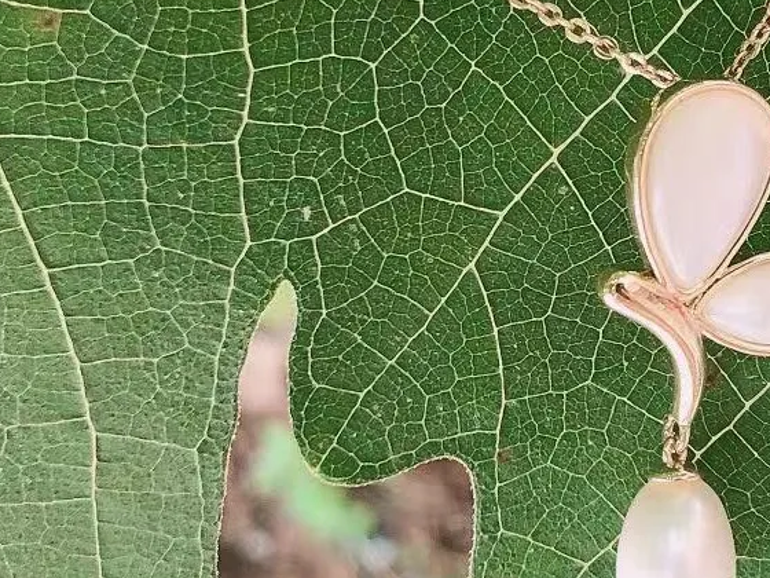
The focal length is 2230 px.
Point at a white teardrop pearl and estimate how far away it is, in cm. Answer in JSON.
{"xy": [677, 556], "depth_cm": 11.8}
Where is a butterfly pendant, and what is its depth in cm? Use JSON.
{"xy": [693, 308], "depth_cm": 11.8}
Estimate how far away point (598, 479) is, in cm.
12.3
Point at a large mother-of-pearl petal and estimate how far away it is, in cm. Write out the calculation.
Position in the image: (703, 179)
Edges: (668, 286), (730, 80)
Size in the image = √((730 − 668)² + (286 − 80)²) = 215 px
True size ≈ 1.1 cm
Depth = focal length × true size / size in the image = 2230 × 1.1 / 215 = 11.4 cm
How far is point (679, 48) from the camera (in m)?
0.119
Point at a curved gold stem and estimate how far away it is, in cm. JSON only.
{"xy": [668, 333], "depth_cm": 11.8}
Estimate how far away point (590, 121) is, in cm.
12.0
